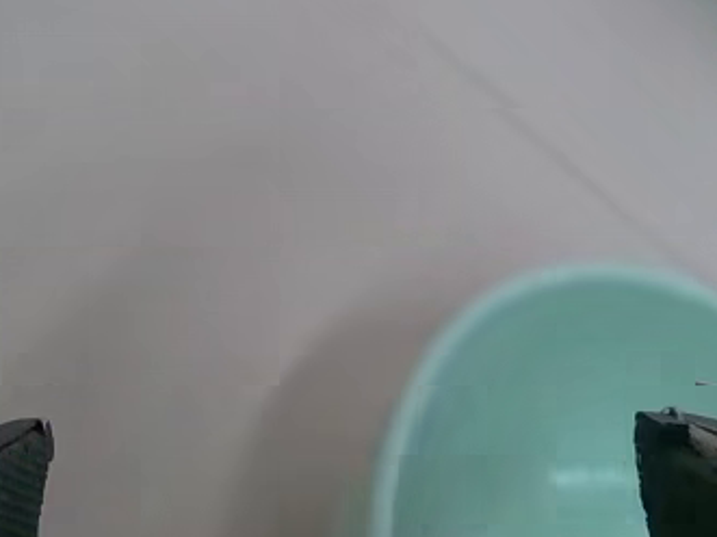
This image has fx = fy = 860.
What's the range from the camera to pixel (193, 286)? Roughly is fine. 18 centimetres
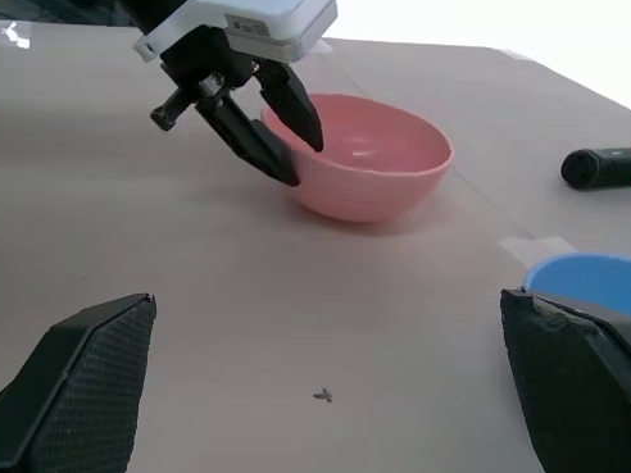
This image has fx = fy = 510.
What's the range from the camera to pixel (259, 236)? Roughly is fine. 31 centimetres
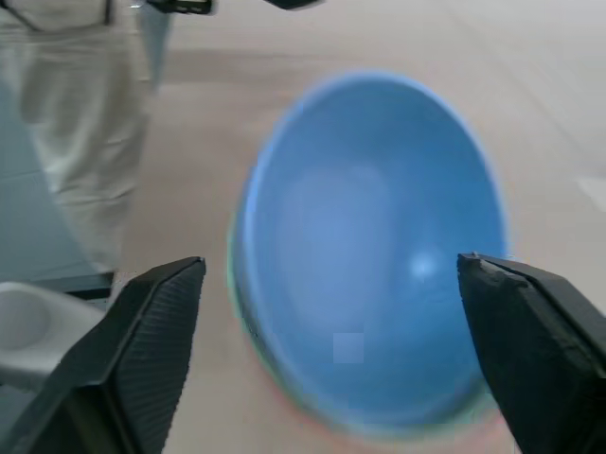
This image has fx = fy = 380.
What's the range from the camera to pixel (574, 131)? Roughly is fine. 36 centimetres
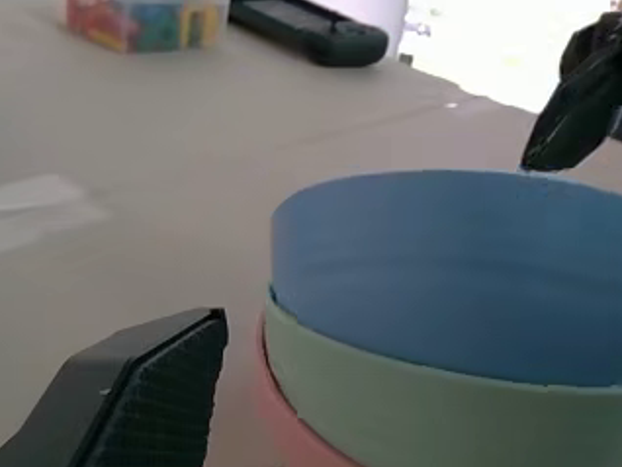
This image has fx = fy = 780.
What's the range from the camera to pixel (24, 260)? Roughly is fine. 37 centimetres
